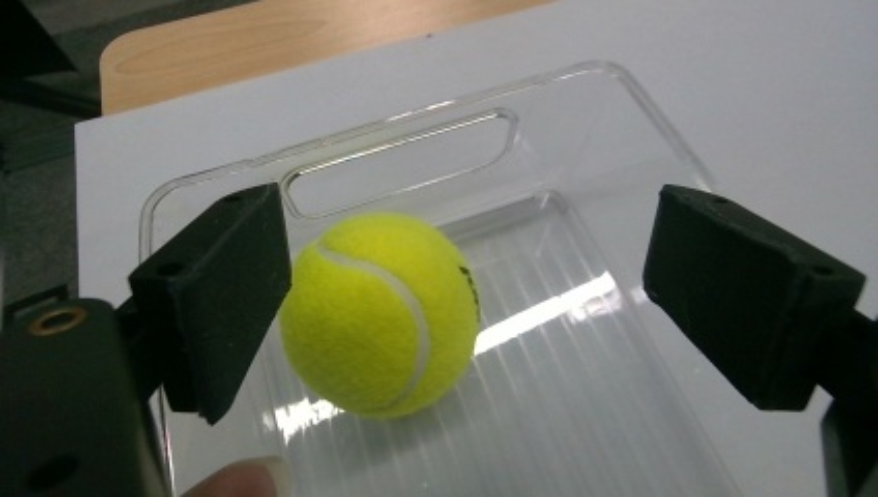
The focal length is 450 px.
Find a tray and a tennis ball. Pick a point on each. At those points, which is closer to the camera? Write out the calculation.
Tray: at (531, 164), depth ≈ 21.7 cm
Tennis ball: at (379, 307), depth ≈ 12.9 cm
Depths: 12.9 < 21.7
Closer: tennis ball
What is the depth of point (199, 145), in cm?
23.3
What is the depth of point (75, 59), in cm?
115.8
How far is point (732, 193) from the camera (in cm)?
21.1
